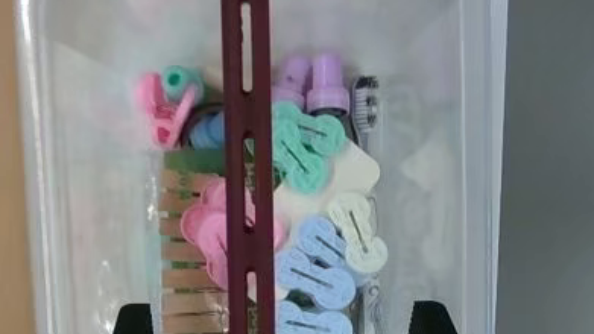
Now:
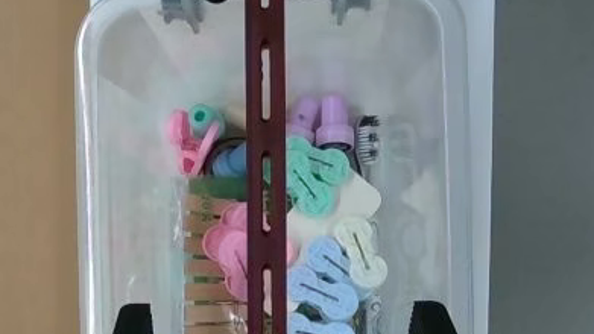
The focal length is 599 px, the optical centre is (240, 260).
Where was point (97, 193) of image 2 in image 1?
[50, 179]
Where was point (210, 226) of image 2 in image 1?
[189, 206]
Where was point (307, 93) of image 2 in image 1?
[296, 50]
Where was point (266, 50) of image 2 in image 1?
[246, 5]
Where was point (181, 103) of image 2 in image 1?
[152, 65]
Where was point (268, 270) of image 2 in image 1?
[252, 273]
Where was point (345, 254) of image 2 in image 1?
[340, 235]
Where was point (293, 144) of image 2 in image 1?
[281, 112]
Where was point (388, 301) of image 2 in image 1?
[387, 284]
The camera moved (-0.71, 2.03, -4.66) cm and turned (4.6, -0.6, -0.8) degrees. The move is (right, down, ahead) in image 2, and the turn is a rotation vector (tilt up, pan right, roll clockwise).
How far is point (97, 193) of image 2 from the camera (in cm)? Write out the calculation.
Same point in image 1: (50, 179)
Lens distortion: small
With the camera's turn undone = (50, 179) rotated by (-4.6, 0.6, 0.8) degrees = (59, 225)
Disparity in x = 59 - 97 = -38 px
Pixels from centre = 59 - 240 = -181 px
Depth = (focal length * move right - pixels from centre * move ahead) / disparity = (599 * (-0.71) - (-181) * (-4.66)) / (-38) = (-425.29 - 843.46) / (-38) = -1268.75 / (-38) = 33.4 cm
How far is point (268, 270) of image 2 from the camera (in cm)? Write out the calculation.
Same point in image 1: (252, 273)
Lens distortion: small
With the camera's turn undone = (252, 273) rotated by (-4.6, 0.6, 0.8) degrees = (258, 322)
Disparity in y = 322 - 270 = 52 px
Pixels from centre = 322 - 260 = 62 px
Depth = (focal length * move down - pixels from centre * move ahead) / disparity = (599 * 2.03 - 62 * (-4.66)) / 52 = (1215.97 - (-288.92)) / 52 = 1504.89 / 52 = 28.9 cm
